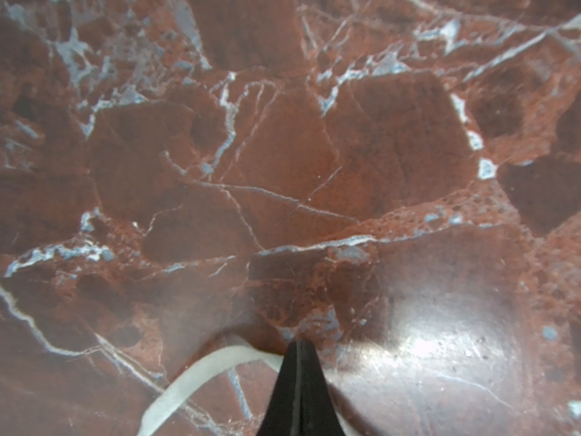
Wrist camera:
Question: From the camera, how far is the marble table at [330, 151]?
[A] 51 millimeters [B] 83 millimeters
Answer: [B] 83 millimeters

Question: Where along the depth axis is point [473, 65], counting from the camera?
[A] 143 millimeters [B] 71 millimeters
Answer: [B] 71 millimeters

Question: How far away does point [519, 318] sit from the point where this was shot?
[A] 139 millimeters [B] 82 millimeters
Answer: [B] 82 millimeters

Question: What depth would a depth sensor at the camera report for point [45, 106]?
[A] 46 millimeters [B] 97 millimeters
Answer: [B] 97 millimeters

